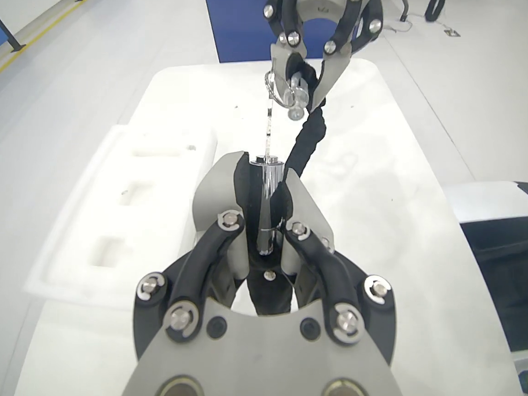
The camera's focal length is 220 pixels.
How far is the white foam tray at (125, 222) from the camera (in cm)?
33.2
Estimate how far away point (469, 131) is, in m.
1.229
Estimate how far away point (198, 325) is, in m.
0.058
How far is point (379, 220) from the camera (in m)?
0.326
